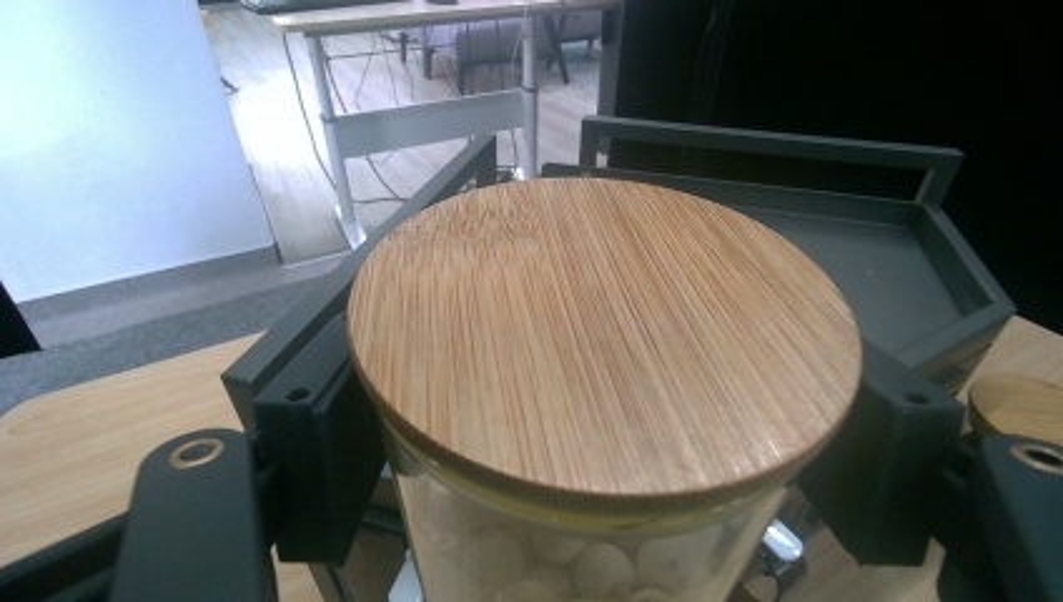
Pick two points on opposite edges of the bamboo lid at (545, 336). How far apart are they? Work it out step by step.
Physical size ~ 6.2 cm
Edges: (352, 313), (857, 374)
Size in pixels = sqrt((857 - 352)**2 + (374 - 313)**2) = 509 px
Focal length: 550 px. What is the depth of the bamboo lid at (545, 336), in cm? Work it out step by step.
Depth = focal length * physical size / size in pixels = 550 * 6.2 / 509 = 6.7 cm
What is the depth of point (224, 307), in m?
1.554
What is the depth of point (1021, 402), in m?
0.271
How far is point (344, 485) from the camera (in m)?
0.074
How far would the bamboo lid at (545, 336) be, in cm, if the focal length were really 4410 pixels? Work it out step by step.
Depth = focal length * physical size / size in pixels = 4410 * 6.2 / 509 = 53.7 cm
